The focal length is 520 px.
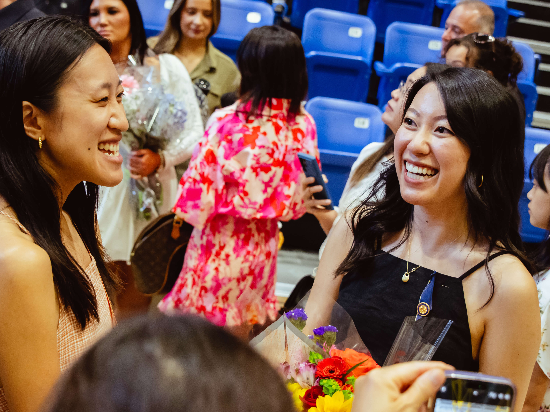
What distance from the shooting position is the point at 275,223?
2.74 metres

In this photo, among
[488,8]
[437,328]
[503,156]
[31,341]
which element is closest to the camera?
[31,341]

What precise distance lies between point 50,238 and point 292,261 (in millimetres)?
2940

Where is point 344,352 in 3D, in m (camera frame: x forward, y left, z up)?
(1.05, -0.14, -0.29)

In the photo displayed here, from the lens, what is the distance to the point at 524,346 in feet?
4.03

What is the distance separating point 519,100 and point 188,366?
6.45ft

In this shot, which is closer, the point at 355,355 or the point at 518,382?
the point at 355,355

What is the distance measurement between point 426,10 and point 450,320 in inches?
211

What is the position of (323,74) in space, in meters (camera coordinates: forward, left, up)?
(4.71, -0.44, 1.18)

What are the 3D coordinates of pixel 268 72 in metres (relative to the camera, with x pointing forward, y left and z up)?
(2.49, 0.03, 0.64)

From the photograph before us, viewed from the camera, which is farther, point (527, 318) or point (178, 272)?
point (178, 272)

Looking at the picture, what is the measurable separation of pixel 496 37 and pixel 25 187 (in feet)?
9.86

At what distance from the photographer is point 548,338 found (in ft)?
5.50

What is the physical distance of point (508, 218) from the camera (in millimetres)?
1401

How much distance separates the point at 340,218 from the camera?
1.69m

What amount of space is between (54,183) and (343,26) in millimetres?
4300

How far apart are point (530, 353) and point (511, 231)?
33cm

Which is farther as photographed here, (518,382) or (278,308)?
(278,308)

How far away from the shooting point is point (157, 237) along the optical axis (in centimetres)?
256

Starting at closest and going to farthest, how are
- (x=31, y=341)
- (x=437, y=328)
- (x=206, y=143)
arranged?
(x=31, y=341), (x=437, y=328), (x=206, y=143)

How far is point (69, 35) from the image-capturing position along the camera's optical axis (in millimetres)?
1114

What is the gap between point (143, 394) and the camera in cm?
42

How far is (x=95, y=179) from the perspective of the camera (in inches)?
47.5
